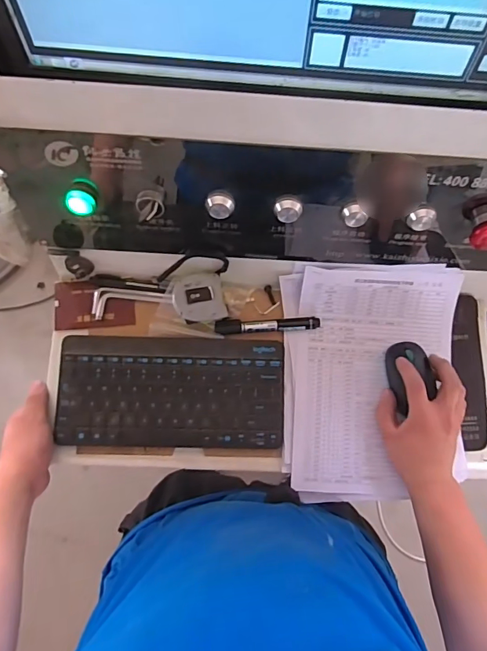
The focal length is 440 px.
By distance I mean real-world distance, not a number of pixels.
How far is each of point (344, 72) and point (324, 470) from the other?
1.446ft

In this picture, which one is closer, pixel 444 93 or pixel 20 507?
pixel 444 93

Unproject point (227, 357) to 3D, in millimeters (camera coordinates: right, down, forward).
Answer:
(-19, 41, 570)

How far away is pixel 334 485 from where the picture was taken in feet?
1.831

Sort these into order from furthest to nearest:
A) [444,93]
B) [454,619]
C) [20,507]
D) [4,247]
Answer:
1. [4,247]
2. [20,507]
3. [454,619]
4. [444,93]

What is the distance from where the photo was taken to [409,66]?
363 millimetres

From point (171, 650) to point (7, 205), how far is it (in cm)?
44.8

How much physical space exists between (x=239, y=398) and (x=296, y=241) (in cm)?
26.4

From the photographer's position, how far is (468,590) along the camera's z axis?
44.2 cm

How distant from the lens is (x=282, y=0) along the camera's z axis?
33.1 cm

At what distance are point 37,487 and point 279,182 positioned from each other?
0.441 metres

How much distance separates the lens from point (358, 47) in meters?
0.352

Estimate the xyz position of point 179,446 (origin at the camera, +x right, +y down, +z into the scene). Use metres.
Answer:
(-0.081, 0.156, 0.571)

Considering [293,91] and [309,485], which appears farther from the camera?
[309,485]

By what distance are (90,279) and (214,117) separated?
0.291 meters

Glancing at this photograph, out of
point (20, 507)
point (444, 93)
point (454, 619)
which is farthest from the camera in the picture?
point (20, 507)

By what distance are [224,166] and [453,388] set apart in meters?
0.367

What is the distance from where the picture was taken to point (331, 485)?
0.558m

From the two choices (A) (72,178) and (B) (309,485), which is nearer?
(A) (72,178)

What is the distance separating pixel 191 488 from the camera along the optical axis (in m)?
0.676

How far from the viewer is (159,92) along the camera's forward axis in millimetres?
385

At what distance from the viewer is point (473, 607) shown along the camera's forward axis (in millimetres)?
431

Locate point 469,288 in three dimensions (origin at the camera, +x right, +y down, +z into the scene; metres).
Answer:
(0.317, -0.051, 0.598)
